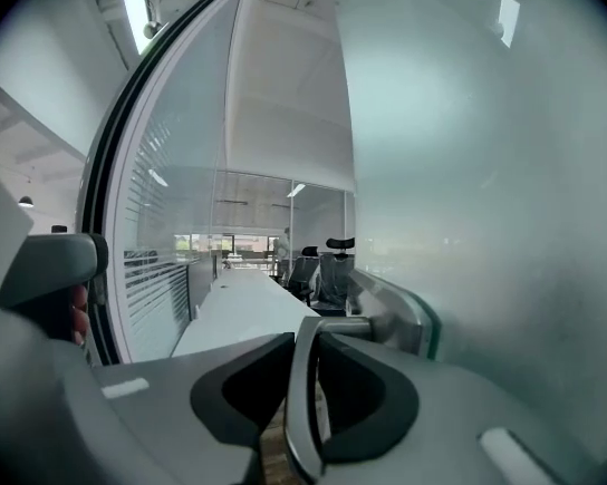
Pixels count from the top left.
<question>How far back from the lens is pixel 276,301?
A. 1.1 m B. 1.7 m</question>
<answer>A. 1.1 m</answer>
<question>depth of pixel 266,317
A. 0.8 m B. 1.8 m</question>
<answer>A. 0.8 m</answer>
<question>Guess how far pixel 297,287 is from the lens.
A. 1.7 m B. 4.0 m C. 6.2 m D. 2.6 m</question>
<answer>D. 2.6 m</answer>
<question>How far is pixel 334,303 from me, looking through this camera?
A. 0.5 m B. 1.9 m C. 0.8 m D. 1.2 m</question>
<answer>B. 1.9 m</answer>
